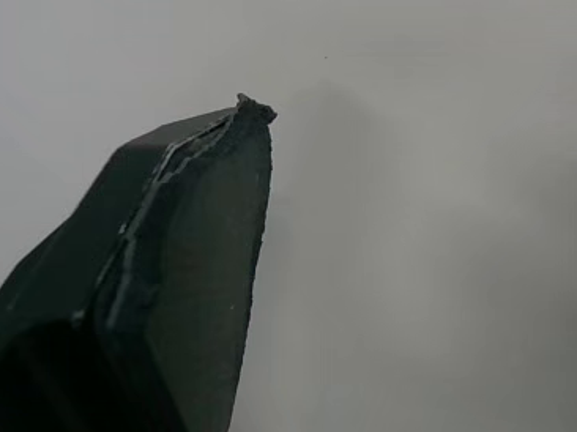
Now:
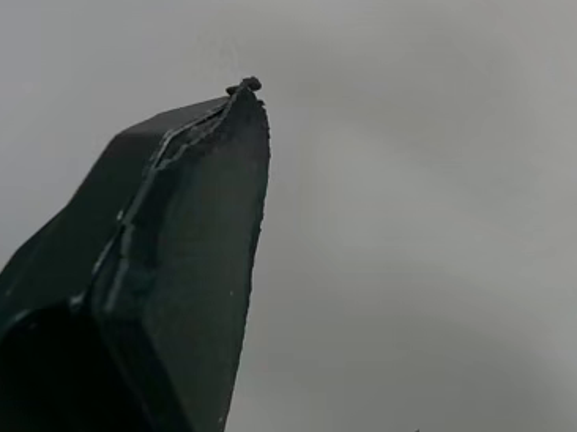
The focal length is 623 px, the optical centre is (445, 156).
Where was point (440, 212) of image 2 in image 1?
out of view
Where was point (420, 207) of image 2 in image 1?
out of view
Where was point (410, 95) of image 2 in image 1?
out of view
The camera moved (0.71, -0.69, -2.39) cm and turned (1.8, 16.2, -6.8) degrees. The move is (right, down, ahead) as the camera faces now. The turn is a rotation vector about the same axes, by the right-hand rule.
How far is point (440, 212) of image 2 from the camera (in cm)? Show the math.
Same point in image 1: out of view, so can't triangulate
Depth by eye ≈ 13.8 cm
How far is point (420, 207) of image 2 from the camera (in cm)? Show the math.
Same point in image 1: out of view, so can't triangulate
Depth by eye ≈ 13.8 cm
